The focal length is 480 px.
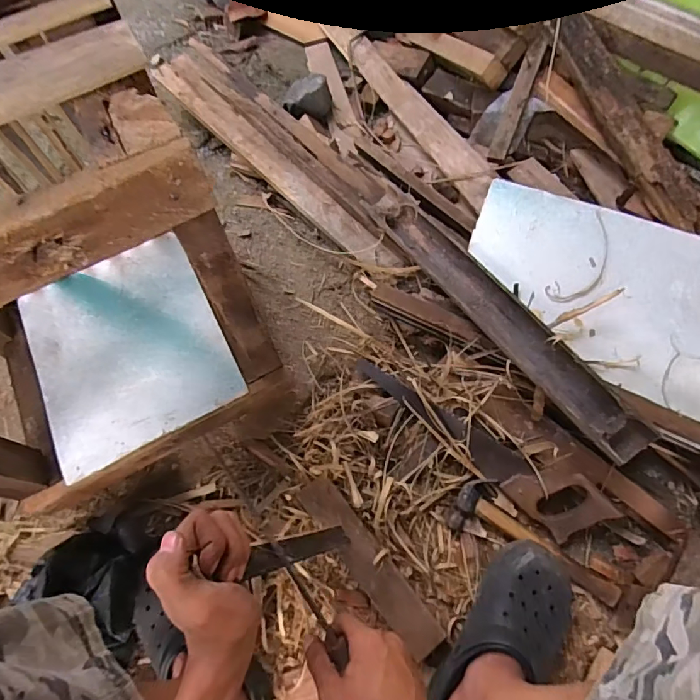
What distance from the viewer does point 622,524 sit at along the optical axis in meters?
0.71

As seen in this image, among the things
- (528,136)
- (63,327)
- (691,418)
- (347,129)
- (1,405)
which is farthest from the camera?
(347,129)

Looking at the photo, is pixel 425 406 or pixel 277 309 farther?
pixel 277 309

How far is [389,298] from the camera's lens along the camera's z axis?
2.585 ft

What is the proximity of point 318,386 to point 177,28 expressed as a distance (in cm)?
107.5

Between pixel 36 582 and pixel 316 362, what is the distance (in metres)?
0.49

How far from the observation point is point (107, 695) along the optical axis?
450 mm

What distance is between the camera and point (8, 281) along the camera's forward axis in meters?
0.34

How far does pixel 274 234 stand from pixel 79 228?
0.66 meters

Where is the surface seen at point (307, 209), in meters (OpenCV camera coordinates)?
(-0.083, -0.276, 0.943)

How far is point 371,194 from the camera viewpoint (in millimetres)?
909

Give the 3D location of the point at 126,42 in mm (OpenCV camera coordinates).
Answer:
(-165, -228, 356)

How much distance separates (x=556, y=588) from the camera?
2.097 feet

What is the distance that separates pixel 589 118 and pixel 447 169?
0.850 feet

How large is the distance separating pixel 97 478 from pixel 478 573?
1.867 feet

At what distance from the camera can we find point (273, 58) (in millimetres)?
1184

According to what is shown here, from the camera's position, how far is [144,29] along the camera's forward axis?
1.25 m

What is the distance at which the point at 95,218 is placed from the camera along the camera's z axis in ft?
1.09

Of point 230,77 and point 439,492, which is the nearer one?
point 439,492

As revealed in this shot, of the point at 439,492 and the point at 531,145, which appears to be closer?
the point at 439,492

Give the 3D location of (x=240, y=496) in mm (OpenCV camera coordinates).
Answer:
(-180, 239, 785)

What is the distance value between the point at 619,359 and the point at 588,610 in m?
0.37

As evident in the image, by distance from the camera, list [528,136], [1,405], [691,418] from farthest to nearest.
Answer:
1. [528,136]
2. [1,405]
3. [691,418]
